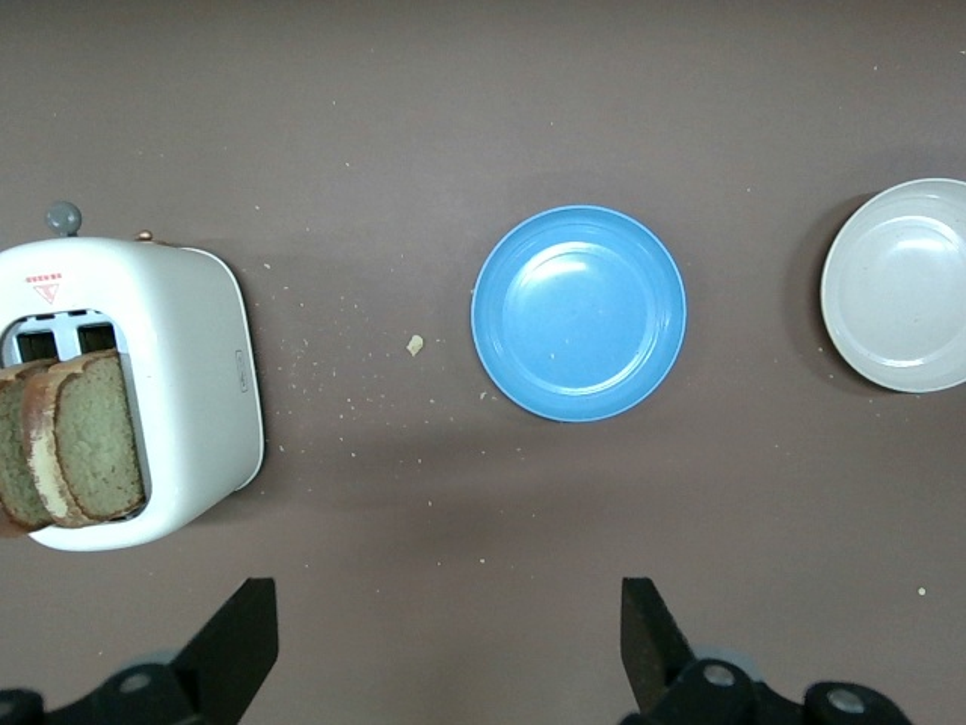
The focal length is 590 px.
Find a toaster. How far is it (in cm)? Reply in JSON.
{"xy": [162, 302], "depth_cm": 41.2}
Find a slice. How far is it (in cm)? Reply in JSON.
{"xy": [79, 431], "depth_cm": 35.8}
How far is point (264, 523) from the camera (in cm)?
57.9
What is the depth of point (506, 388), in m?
0.55
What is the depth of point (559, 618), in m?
0.60
